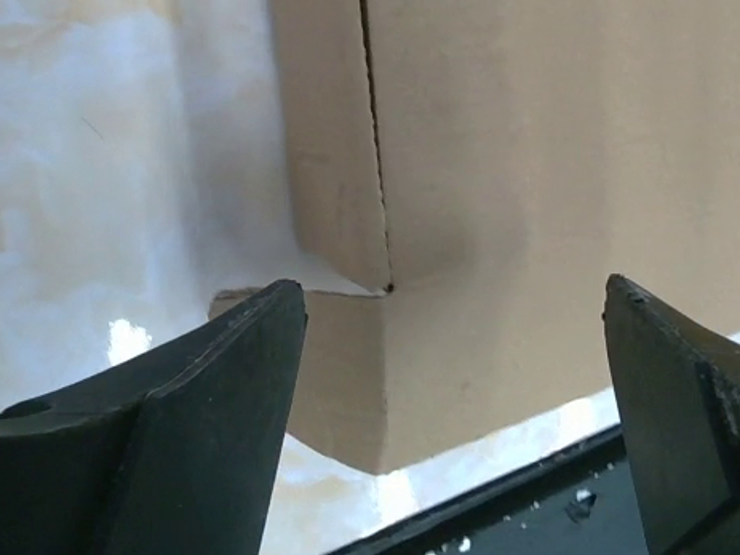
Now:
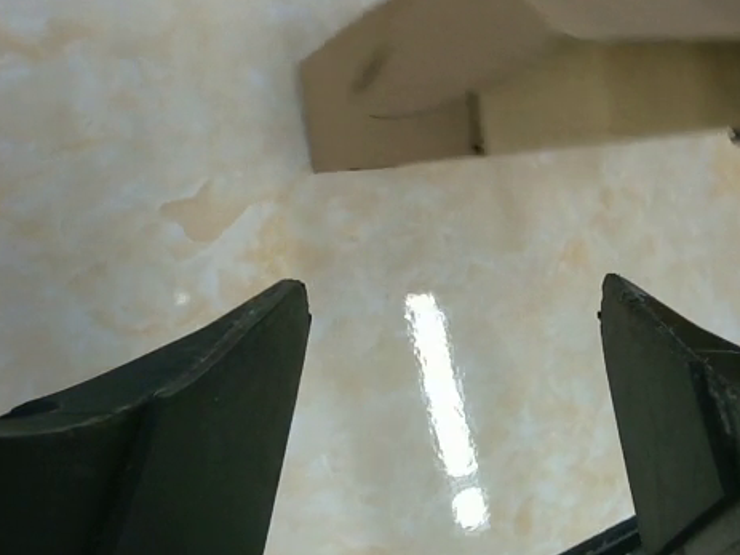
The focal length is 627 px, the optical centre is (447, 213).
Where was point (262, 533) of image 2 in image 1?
on the gripper
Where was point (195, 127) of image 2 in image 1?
out of view
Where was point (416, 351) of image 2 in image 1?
hidden
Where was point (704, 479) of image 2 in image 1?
on the gripper
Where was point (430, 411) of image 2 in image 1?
hidden
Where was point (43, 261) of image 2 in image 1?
out of view
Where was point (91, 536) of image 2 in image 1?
on the gripper
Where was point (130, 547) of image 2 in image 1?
on the gripper
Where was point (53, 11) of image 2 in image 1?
out of view
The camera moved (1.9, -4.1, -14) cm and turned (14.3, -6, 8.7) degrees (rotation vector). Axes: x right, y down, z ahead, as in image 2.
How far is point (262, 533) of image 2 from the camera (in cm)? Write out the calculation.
In image 1: it moves with the camera, so can't triangulate
Depth by eye ≈ 11.6 cm
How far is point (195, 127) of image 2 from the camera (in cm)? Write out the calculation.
In image 1: out of view, so can't triangulate
Depth by eye ≈ 32.4 cm
